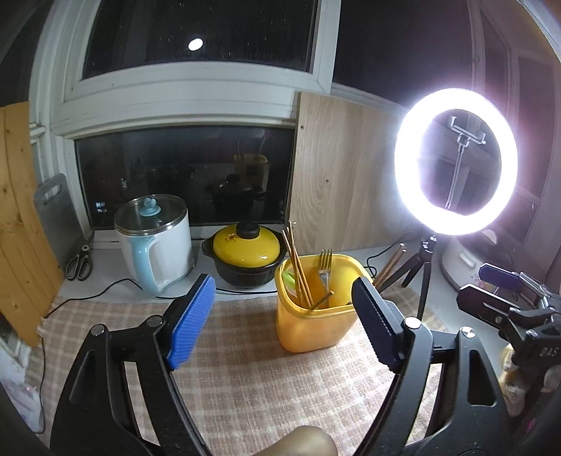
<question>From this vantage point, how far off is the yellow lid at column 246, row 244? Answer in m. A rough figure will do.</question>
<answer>Roughly 0.43 m.</answer>
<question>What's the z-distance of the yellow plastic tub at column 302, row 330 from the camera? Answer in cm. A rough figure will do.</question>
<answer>Roughly 28 cm.</answer>
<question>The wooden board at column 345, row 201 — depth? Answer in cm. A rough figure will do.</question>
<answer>Roughly 56 cm.</answer>
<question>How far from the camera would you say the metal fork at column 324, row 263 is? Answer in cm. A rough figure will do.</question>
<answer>Roughly 36 cm.</answer>
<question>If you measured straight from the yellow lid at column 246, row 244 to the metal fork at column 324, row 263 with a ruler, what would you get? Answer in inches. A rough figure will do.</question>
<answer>Roughly 6 in.</answer>
